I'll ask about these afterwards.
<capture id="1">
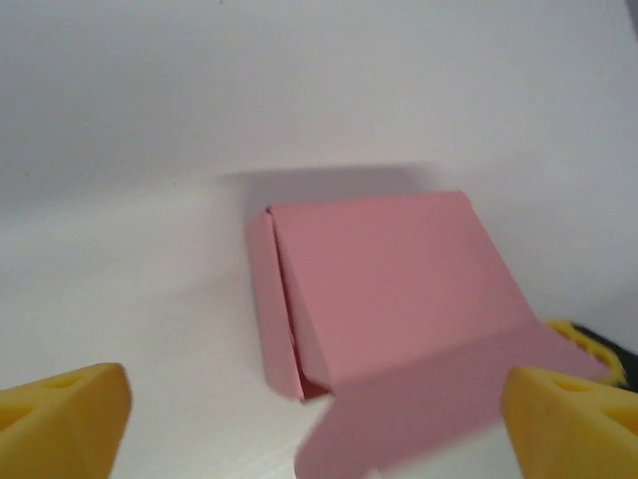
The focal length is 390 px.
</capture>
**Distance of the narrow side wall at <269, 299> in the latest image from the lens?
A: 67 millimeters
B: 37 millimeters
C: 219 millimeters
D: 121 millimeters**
C

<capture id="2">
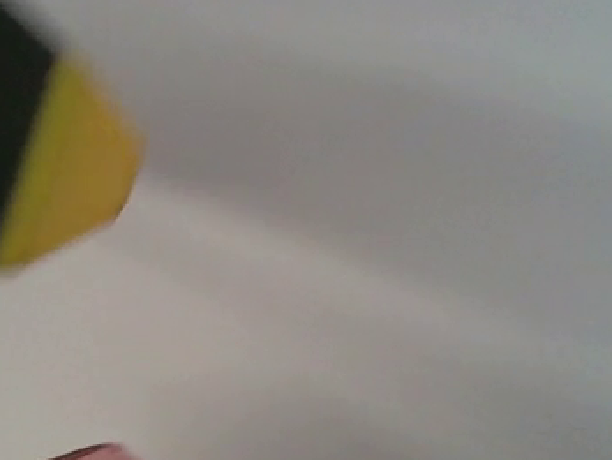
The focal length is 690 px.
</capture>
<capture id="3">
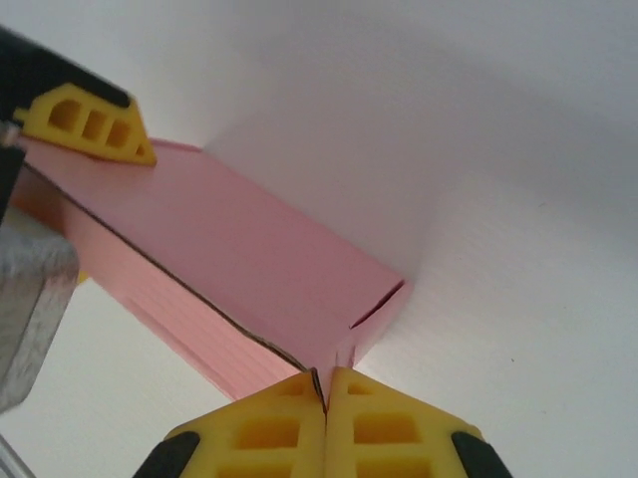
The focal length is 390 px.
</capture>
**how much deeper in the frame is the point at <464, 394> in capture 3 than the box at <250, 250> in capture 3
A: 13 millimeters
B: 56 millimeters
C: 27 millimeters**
B

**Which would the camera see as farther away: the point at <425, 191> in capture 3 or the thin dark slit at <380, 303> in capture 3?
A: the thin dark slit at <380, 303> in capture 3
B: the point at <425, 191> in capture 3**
B

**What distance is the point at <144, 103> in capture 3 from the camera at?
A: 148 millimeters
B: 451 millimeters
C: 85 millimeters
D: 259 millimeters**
D

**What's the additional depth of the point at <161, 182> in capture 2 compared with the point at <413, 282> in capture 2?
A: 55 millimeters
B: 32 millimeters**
A

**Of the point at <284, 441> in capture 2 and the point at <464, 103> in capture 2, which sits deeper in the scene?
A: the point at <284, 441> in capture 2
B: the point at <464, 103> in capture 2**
B

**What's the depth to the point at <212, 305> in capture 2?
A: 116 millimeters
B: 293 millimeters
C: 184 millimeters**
B

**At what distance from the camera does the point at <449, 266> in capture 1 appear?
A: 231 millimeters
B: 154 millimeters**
A

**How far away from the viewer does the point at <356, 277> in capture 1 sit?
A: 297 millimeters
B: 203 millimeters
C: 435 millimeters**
B

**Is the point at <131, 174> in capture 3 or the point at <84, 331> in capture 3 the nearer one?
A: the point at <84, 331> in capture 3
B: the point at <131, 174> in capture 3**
B

